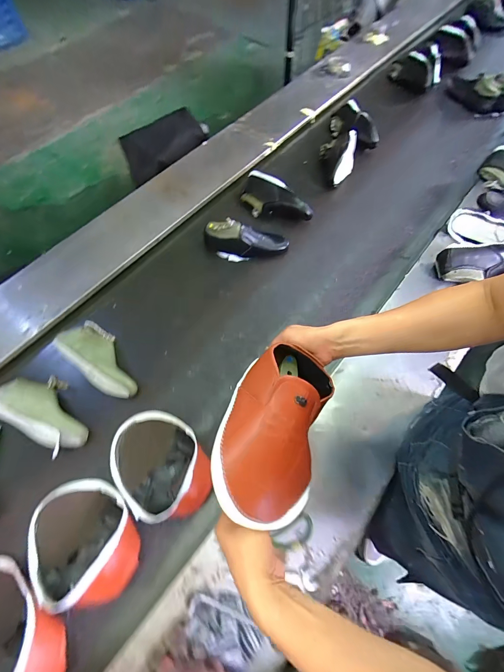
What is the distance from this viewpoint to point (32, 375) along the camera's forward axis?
77.0 centimetres

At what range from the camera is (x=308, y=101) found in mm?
1136

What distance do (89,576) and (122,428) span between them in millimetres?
272

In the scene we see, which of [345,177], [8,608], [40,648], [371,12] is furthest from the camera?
[371,12]

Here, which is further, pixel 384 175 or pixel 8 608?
pixel 384 175

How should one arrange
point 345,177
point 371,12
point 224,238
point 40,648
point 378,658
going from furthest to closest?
point 371,12, point 345,177, point 224,238, point 40,648, point 378,658

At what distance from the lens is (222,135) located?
3.580 feet

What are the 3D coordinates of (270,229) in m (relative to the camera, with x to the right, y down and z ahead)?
(0.059, -0.342, 0.965)

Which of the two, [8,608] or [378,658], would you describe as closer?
[378,658]

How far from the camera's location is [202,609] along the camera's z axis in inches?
21.74

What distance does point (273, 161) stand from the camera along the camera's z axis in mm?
1121

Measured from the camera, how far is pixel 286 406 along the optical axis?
40.9cm

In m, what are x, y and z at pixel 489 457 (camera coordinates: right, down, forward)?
(0.239, 0.122, 0.301)

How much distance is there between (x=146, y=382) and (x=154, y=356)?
70 millimetres

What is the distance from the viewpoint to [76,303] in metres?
0.843

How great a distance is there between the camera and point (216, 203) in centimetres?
101.8

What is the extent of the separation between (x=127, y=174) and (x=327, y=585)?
1.986 m

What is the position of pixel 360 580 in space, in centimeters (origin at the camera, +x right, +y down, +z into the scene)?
(38.9, 88.0, 107.9)

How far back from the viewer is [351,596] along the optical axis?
105.7 centimetres

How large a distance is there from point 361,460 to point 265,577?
0.483m

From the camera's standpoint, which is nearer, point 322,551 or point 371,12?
point 322,551

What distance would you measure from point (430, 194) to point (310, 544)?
3.590ft

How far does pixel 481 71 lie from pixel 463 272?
1.010 m
